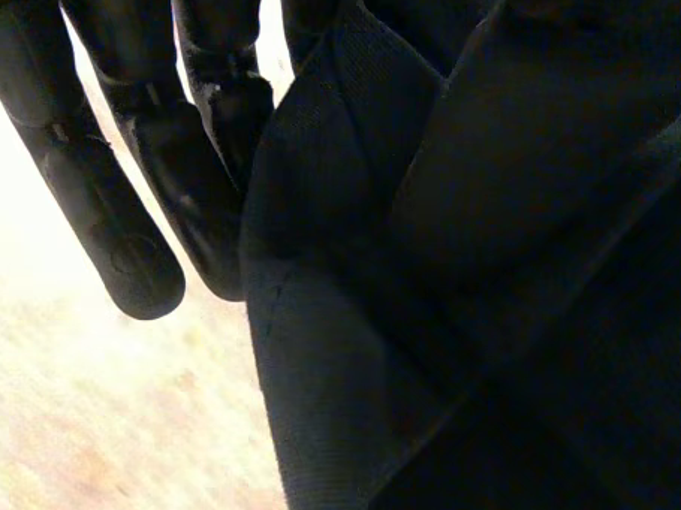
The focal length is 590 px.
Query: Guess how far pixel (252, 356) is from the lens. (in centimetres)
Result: Roughly 55.8 centimetres.
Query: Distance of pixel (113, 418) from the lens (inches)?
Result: Roughly 20.3 inches.
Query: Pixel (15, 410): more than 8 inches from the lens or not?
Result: Yes.
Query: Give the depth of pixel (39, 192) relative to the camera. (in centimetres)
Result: Roughly 57.7 centimetres.
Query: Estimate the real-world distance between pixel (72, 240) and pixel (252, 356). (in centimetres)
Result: Roughly 21.3 centimetres.
